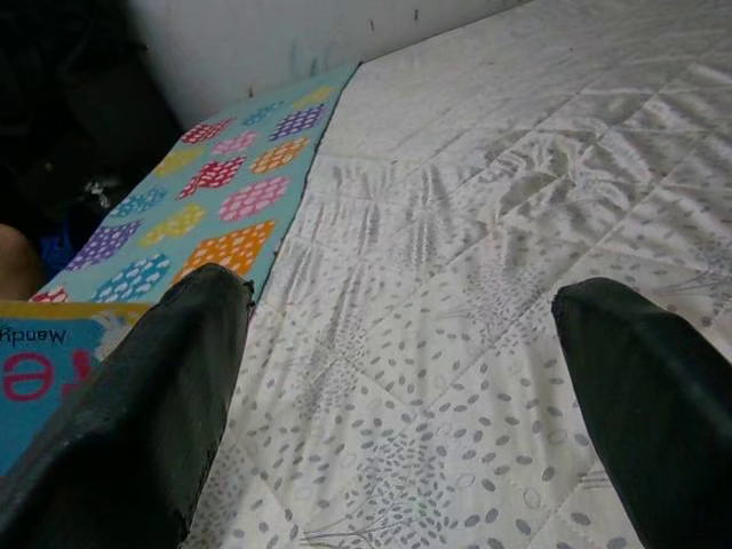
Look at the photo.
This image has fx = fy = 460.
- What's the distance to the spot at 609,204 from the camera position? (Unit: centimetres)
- 41.1 centimetres
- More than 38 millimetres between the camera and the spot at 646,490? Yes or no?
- yes
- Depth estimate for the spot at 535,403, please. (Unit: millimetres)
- 285 millimetres
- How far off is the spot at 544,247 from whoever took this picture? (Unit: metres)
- 0.397 metres
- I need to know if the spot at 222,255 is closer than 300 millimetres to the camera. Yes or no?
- no
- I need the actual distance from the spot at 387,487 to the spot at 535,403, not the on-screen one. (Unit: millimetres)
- 103 millimetres
